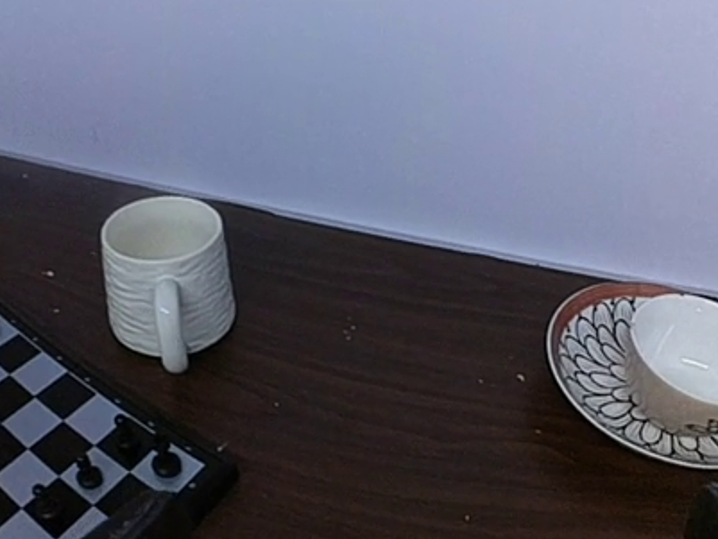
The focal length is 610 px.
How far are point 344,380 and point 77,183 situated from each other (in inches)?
16.12

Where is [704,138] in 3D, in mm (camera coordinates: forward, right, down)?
(499, 326, -119)

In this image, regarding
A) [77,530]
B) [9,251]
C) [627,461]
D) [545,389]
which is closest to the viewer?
[77,530]

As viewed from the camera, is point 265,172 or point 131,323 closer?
point 131,323

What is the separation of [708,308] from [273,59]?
1.485 feet

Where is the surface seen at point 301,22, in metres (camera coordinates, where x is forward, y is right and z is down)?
(0.541, -0.058, -0.232)

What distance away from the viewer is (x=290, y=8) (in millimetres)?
536

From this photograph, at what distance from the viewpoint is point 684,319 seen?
0.408 meters

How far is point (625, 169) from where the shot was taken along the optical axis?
0.536 m

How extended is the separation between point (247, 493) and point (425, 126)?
1.217 feet

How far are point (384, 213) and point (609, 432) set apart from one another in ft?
1.120

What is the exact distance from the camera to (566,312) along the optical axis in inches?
18.01

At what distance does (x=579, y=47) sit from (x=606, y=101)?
5.7 cm

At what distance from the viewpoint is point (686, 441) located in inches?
14.91

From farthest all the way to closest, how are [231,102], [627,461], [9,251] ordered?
[231,102] → [9,251] → [627,461]

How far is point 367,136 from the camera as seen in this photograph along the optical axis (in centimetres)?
58.5

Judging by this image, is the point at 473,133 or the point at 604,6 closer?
the point at 604,6

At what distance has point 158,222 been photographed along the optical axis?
0.461m

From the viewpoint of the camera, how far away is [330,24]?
1.754ft

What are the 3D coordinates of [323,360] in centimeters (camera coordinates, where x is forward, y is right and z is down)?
(45.3, -2.7, 6.8)

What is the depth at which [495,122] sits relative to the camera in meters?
0.546

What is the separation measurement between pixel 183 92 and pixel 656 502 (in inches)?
22.63
